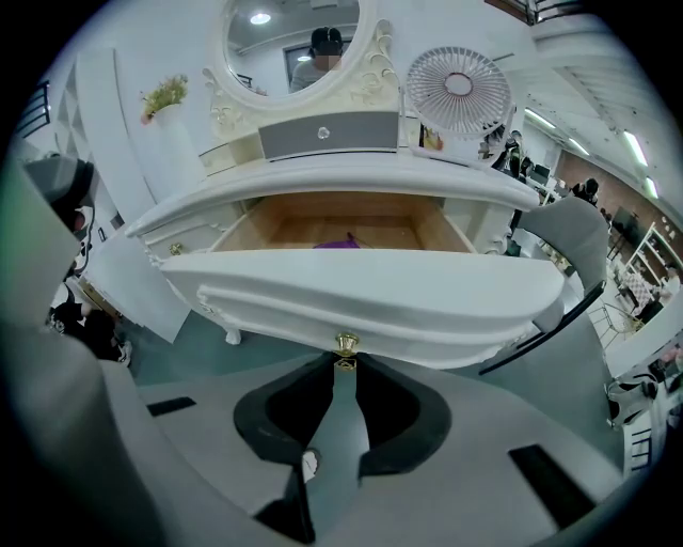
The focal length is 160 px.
depth check: pixel <418, 138> beyond pixel <217, 157>? no
Judging from the image, how far is pixel <442, 201> from pixel <205, 340>? 124.5 centimeters
How far is pixel <235, 342> from me, looking through this camera? 73.6 centimeters
depth check: pixel <205, 340> beyond pixel <442, 201>? yes
Camera distance of pixel <302, 171>? 17.1 centimeters
Say the depth of pixel <229, 147>. 36.4 centimeters
